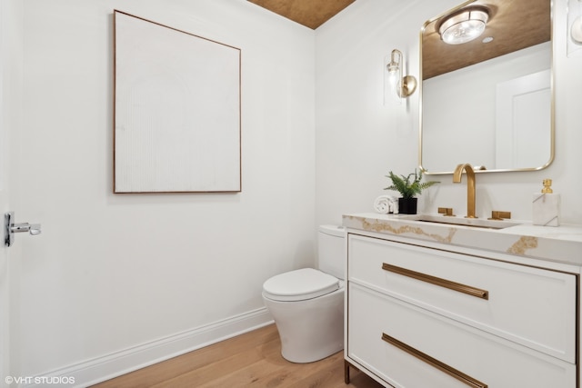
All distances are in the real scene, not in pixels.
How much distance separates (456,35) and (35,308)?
261 centimetres

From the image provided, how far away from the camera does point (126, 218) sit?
171cm

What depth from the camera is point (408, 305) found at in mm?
1265

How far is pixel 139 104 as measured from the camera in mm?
1704

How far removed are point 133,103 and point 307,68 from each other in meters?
1.45

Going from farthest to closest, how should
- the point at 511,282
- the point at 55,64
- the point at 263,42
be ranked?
the point at 263,42, the point at 55,64, the point at 511,282

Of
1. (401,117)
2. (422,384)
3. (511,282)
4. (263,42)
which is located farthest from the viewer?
(263,42)

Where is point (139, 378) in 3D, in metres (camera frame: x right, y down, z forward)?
(-0.85, 1.04, 1.65)

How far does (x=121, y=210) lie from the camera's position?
66.9 inches

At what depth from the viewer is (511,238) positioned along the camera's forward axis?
3.09 ft

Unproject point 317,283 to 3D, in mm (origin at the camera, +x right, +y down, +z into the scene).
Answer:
(166, 558, 1812)

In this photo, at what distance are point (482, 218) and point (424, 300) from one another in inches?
23.6

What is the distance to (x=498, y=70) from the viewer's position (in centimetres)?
146

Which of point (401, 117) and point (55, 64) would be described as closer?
point (55, 64)

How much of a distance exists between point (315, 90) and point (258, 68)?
1.85ft

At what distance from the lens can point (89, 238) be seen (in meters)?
1.60

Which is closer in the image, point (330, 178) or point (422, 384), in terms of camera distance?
point (422, 384)

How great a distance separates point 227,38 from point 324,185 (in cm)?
133

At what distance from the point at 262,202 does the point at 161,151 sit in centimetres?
81

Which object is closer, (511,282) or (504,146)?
(511,282)

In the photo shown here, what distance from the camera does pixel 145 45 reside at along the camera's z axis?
171 centimetres

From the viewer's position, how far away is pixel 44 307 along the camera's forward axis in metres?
1.49

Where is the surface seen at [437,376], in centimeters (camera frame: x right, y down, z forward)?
(58, 72, 116)
